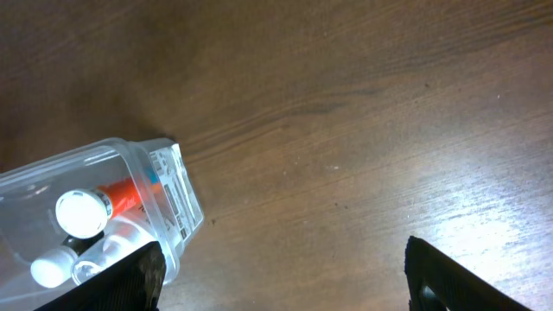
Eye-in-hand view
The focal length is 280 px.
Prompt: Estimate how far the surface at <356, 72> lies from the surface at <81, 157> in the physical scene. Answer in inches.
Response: About 10.2in.

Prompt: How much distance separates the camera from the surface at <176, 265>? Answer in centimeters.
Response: About 23.6cm.

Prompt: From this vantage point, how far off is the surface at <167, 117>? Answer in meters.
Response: Its depth is about 0.315m.

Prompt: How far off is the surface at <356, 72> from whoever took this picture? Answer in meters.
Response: Roughly 0.278m.

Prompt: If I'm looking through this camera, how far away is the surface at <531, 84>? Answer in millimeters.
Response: About 258mm from the camera.

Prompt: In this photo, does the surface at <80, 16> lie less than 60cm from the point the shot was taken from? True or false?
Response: true

